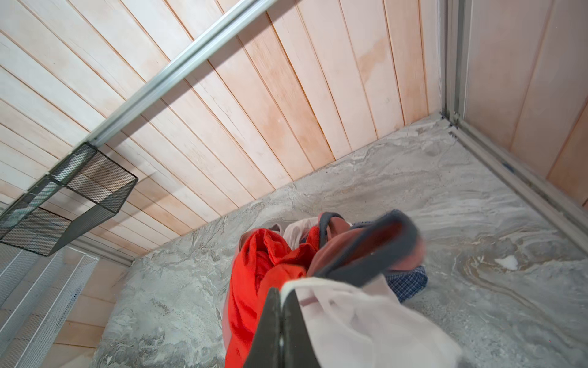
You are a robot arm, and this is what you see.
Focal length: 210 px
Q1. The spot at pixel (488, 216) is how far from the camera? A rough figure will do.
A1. Depth: 12 in.

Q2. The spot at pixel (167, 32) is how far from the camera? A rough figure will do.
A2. Depth: 15 in.

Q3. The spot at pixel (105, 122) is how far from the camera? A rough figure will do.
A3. Depth: 17 in.

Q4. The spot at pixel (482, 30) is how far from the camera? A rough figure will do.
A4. Depth: 13 in.

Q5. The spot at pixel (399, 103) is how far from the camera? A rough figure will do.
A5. Depth: 19 in.

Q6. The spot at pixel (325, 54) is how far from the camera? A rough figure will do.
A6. Depth: 16 in.

